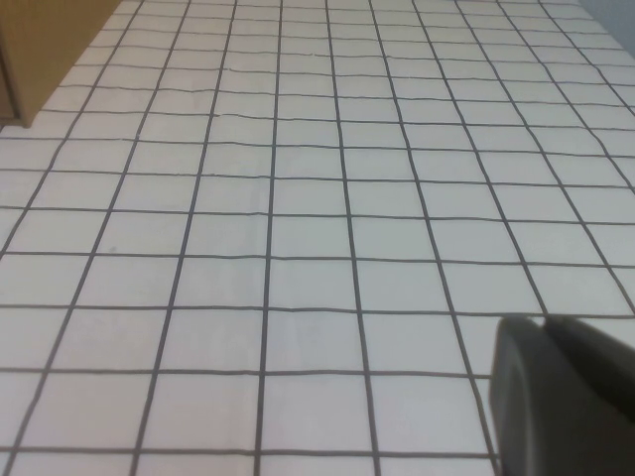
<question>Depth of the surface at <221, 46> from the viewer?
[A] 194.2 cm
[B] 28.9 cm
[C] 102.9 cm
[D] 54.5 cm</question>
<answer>D</answer>
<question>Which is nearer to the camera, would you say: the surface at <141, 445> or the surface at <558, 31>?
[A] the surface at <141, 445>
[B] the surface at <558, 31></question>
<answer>A</answer>
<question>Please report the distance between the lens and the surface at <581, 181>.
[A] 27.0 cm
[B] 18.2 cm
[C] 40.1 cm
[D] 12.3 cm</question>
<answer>C</answer>
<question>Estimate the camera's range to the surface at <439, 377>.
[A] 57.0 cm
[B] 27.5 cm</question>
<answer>B</answer>
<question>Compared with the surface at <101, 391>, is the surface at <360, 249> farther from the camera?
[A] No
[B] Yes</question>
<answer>B</answer>
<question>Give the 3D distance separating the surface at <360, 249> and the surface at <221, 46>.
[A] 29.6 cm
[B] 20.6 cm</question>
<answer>A</answer>
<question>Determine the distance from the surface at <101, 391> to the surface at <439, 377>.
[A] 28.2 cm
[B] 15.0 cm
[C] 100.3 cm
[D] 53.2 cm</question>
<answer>B</answer>
